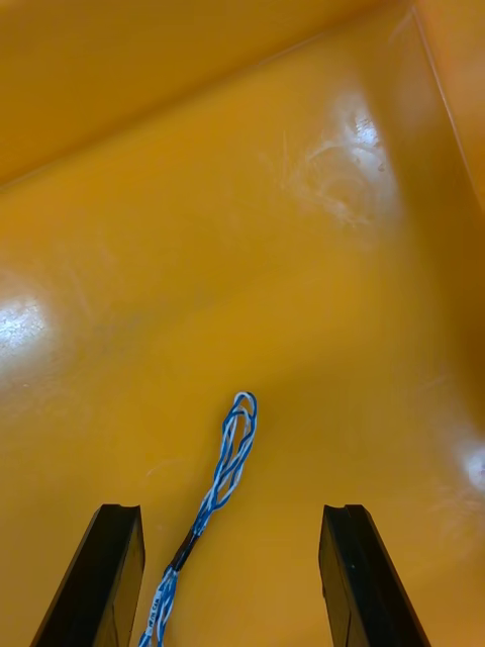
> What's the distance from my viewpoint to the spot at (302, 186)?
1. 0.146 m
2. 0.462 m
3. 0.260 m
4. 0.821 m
1.
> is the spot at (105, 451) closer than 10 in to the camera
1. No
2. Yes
2.
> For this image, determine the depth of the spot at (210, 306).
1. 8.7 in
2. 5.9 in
2.
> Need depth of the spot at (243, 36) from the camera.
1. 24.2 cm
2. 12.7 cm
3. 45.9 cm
2.
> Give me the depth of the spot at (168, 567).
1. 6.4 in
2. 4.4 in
1.
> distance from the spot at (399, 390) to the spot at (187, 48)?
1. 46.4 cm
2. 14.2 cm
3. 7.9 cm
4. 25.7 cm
2.
